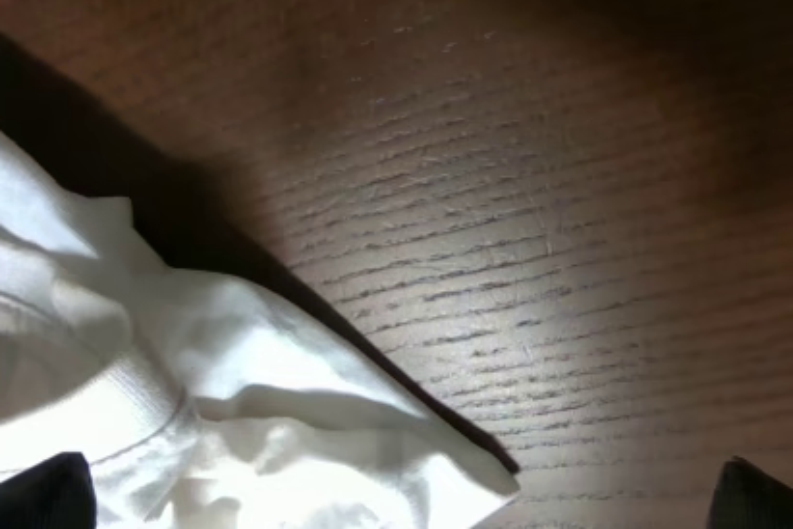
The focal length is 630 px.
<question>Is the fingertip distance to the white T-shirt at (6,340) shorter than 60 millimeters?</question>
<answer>no</answer>
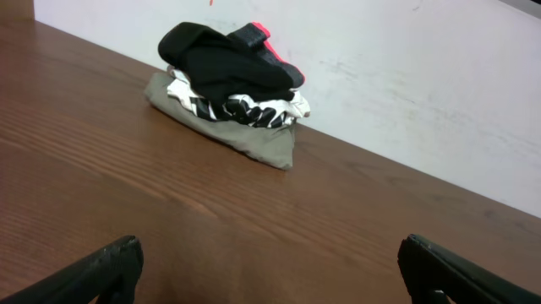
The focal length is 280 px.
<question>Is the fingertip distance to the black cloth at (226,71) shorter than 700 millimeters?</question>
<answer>yes</answer>
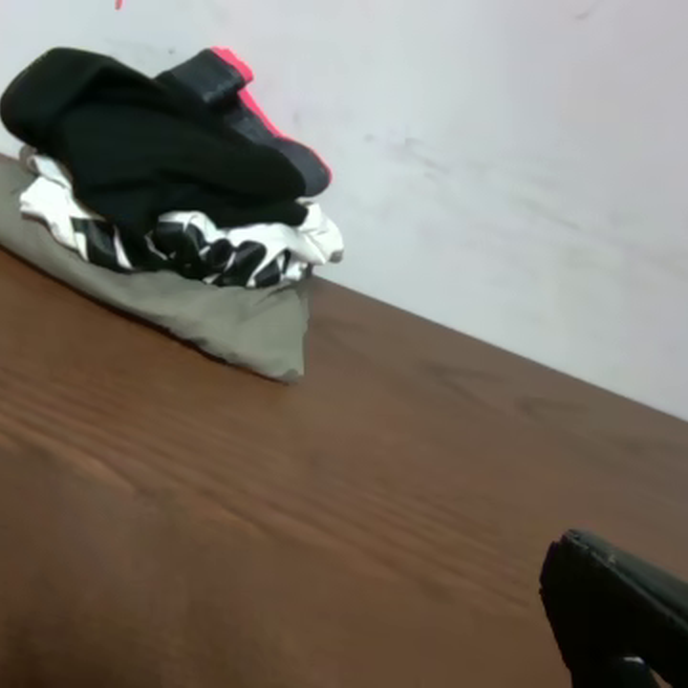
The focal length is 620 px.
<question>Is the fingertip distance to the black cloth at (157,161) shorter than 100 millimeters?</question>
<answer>no</answer>
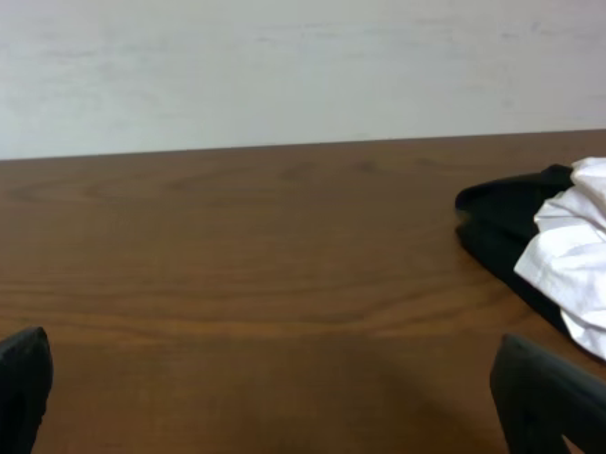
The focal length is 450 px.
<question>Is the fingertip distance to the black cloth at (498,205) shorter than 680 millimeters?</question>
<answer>yes</answer>
